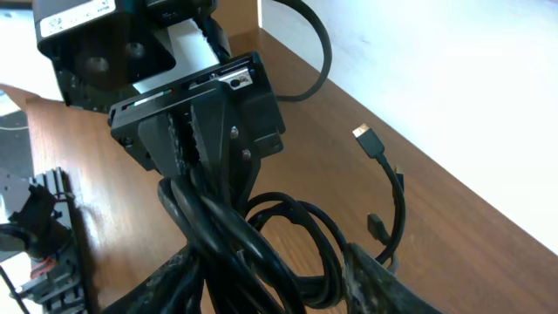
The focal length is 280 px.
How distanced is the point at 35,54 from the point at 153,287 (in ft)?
0.750

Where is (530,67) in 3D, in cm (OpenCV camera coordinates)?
(39.8, -13.8, 44.0)

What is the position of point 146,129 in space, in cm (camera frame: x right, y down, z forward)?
(-7.4, -1.5, 16.0)

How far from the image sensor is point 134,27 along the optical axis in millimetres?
118

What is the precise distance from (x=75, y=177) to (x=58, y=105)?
1.009 ft

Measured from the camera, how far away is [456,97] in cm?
56.1

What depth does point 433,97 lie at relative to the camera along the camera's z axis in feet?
1.981

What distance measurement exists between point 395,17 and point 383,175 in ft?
1.134

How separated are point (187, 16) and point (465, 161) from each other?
25.61 inches

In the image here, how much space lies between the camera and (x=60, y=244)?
0.501 m

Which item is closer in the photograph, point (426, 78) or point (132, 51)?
point (132, 51)

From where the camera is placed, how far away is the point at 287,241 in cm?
54.4

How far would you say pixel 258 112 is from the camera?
18.6 cm

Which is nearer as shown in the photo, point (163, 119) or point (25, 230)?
point (163, 119)

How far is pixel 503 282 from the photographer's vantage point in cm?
49.3

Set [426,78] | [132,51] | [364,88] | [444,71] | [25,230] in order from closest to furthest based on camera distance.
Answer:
[132,51] → [25,230] → [444,71] → [426,78] → [364,88]

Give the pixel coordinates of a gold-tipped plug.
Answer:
(364,133)

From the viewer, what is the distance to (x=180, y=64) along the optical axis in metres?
0.169
